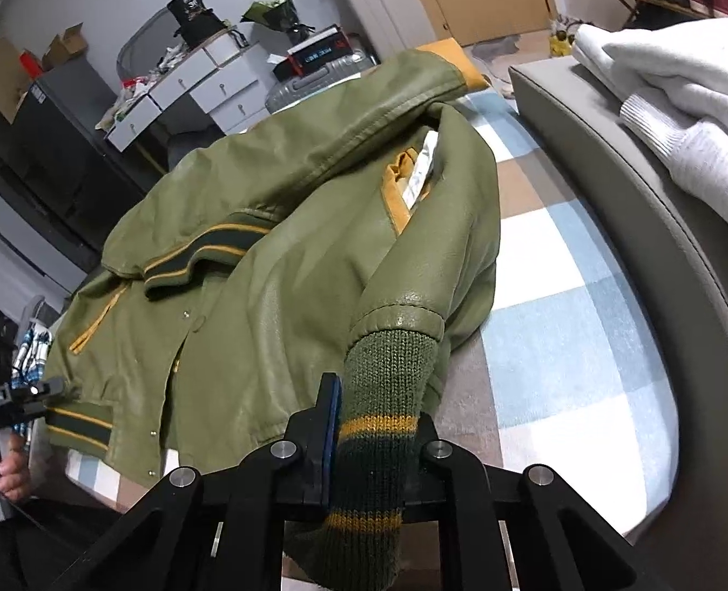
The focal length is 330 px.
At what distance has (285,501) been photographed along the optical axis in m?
0.064

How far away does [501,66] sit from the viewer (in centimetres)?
119.6

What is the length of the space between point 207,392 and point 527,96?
0.329 metres

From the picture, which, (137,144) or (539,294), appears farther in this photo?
(137,144)

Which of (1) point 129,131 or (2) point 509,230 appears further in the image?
(1) point 129,131

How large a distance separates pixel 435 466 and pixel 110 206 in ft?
8.284

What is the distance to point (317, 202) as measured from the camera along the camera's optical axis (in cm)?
25.6

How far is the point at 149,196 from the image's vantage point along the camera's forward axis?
0.396 metres

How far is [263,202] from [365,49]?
1375 millimetres

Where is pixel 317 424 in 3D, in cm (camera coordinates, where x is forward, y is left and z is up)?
(8.9, 1.3, -3.6)

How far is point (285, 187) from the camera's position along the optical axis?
0.888ft

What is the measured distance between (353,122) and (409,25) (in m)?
1.332

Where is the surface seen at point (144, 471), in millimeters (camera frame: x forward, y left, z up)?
(195, 174, -141)

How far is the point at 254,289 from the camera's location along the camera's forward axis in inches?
9.13

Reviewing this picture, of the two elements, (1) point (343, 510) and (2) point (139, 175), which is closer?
(1) point (343, 510)

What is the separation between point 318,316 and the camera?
0.597ft

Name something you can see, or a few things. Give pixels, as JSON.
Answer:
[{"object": "grey padded ledge", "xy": [661, 225]}]

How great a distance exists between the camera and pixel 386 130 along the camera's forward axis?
25.4cm
